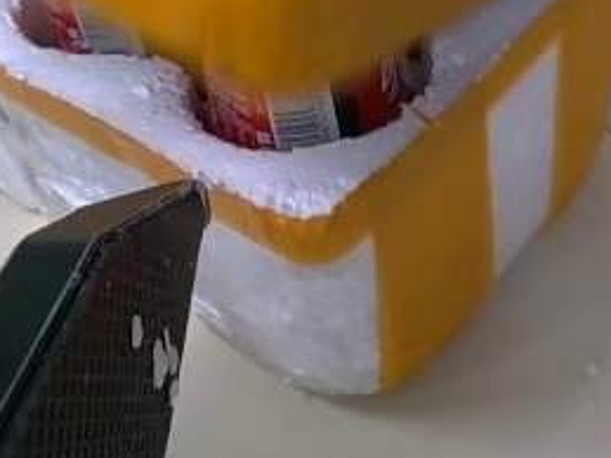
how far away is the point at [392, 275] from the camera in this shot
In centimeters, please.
That's 24 cm.

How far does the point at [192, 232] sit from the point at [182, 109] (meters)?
roughly 0.15 m

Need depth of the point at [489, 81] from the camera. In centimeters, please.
The depth is 24 cm.

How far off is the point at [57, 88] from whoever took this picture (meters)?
Depth: 0.25 m.

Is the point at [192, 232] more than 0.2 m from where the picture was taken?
no

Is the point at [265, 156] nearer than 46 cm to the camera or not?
yes

